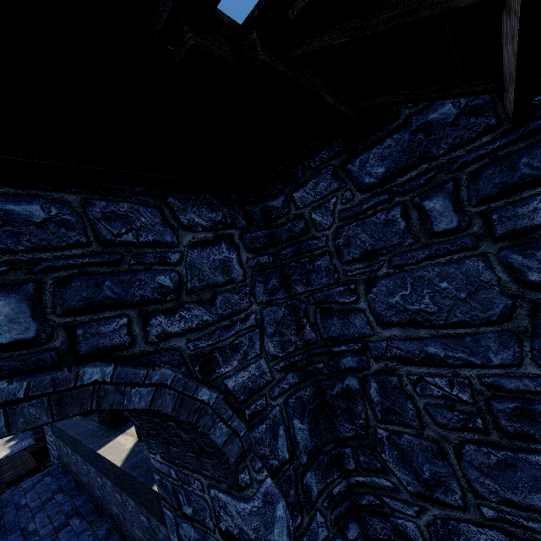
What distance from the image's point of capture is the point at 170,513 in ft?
12.0

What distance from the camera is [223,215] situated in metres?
3.35

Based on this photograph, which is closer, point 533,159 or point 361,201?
point 533,159

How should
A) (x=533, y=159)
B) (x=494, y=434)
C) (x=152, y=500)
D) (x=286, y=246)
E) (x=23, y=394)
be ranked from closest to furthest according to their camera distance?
(x=23, y=394), (x=533, y=159), (x=494, y=434), (x=286, y=246), (x=152, y=500)

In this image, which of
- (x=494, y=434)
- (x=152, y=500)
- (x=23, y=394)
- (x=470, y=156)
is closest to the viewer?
(x=23, y=394)

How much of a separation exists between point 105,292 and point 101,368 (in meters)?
0.60

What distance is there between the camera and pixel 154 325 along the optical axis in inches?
94.9

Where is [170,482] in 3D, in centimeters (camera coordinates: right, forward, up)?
(-130, 350, -274)

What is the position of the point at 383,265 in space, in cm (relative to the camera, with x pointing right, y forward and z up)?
(122, 293, 5)

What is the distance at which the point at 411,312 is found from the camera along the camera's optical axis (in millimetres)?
2816

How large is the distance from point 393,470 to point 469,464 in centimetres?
86

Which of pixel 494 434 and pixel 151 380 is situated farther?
pixel 494 434

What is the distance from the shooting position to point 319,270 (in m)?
3.45

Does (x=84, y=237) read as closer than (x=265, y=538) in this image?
Yes

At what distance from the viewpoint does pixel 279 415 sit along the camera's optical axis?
315 centimetres

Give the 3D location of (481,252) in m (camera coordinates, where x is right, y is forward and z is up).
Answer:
(1.85, 2.37, 0.16)

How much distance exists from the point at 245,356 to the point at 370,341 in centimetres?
146

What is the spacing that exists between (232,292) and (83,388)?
1.63m

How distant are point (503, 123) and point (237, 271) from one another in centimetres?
278

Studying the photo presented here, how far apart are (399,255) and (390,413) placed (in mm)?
1841

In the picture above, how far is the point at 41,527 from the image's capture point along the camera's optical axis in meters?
6.78

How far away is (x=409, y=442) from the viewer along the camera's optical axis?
9.95 ft

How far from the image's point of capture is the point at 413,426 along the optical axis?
2.98 meters
